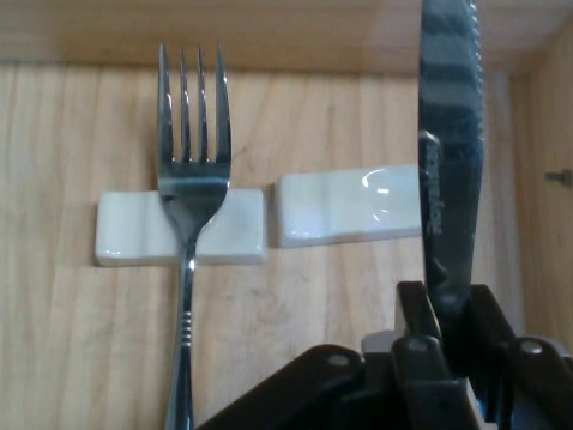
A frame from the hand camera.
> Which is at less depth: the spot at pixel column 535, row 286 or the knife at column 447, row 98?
The knife at column 447, row 98 is closest.
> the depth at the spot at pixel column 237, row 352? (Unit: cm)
Around 33.2 centimeters.
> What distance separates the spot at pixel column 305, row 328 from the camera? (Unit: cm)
The depth is 33.5 centimeters.
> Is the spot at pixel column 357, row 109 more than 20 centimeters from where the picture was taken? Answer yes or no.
yes
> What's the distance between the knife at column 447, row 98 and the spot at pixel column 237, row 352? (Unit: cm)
roughly 19.7 centimeters
